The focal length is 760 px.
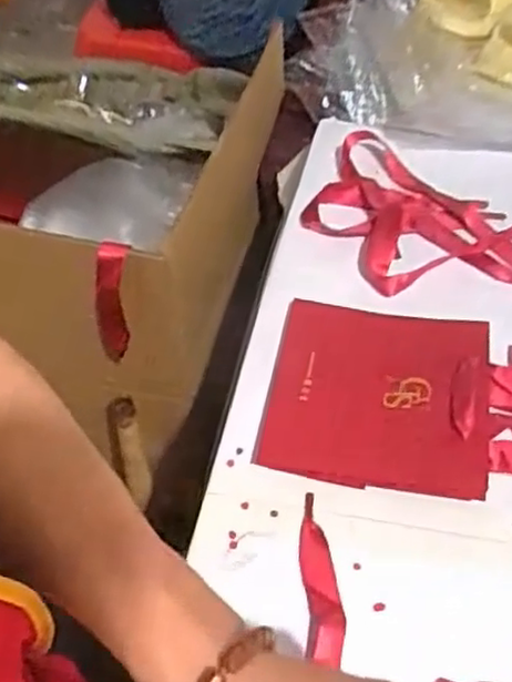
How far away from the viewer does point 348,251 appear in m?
0.596

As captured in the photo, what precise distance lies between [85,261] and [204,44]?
98.4 centimetres

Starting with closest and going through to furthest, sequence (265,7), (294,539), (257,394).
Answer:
1. (294,539)
2. (257,394)
3. (265,7)

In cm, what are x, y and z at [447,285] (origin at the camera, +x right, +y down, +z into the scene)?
(14.1, -4.1, 56.1)

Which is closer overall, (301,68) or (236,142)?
(236,142)

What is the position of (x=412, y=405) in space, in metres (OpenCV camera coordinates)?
(0.102, 0.042, 0.491)

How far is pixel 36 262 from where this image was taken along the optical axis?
0.605 m

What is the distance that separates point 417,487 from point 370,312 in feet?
0.460

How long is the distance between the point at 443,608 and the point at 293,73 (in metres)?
0.638

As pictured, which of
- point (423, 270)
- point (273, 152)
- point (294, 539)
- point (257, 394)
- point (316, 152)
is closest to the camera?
point (294, 539)

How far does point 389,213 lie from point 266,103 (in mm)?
245

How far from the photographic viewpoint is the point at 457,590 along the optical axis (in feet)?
1.409

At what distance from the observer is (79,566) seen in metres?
0.287

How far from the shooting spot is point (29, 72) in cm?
129.6

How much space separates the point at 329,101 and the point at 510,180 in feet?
0.769

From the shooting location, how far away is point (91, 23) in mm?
1474

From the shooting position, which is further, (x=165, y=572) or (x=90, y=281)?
(x=90, y=281)

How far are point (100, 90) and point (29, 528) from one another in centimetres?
110.5

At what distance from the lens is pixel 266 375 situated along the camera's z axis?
0.519 metres

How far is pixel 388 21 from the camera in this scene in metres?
0.915

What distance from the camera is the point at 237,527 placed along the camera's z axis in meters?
0.452

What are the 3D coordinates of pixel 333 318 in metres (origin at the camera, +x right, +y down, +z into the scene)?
(0.055, -0.016, 0.546)

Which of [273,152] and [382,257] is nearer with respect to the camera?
[382,257]
